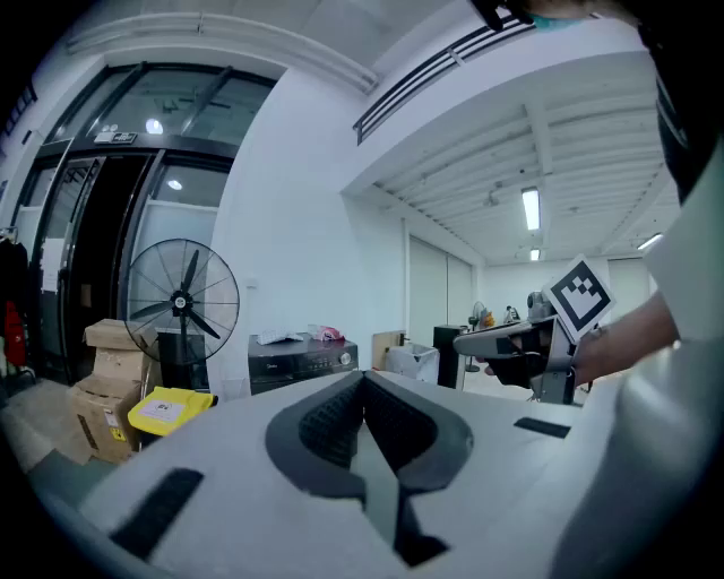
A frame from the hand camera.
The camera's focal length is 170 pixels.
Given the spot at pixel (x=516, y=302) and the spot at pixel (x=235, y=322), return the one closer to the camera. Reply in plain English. Comparing the spot at pixel (x=516, y=302) and the spot at pixel (x=235, y=322), the smaller distance from the camera belongs to the spot at pixel (x=235, y=322).
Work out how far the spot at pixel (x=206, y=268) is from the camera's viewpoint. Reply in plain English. Judging by eye, the spot at pixel (x=206, y=268) is 0.91 m from the camera.
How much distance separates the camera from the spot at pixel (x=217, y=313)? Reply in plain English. The camera's distance to the spot at pixel (x=217, y=313) comes out to 0.96 m.
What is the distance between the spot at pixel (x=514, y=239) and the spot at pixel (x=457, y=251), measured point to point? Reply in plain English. The 3D distance between the spot at pixel (x=514, y=239) and the spot at pixel (x=457, y=251) comes to 1.38 m.
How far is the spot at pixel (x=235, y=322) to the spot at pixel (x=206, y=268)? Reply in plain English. The spot at pixel (x=235, y=322) and the spot at pixel (x=206, y=268) sit about 0.43 m from each other.
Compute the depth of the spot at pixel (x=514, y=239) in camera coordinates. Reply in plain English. The depth of the spot at pixel (x=514, y=239) is 3.07 m.
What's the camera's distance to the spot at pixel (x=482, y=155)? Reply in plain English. From where the picture was taken, the spot at pixel (x=482, y=155) is about 1.29 m away.
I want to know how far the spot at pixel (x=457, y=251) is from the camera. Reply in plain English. From the lens, the spot at pixel (x=457, y=251) is about 3.89 m away.
